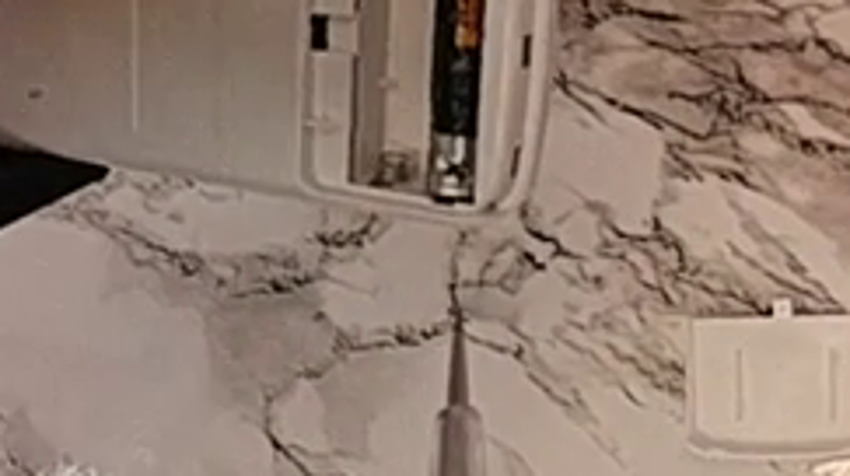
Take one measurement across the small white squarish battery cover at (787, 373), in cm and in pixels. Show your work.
Physical span ≈ 3.8 cm
Opposite edges: (787, 302), (787, 456)
Span in the image = 456 - 302 = 154 px
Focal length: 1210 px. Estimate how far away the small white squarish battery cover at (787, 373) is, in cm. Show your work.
Distance from the camera = focal length × physical span / span in the image = 1210 × 3.8 / 154 = 29.9 cm
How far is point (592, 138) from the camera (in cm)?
31.1
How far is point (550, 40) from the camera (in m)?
0.170
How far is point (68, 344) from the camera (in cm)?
35.5
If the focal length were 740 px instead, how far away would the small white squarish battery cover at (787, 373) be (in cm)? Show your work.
Distance from the camera = focal length × physical span / span in the image = 740 × 3.8 / 154 = 18.3 cm
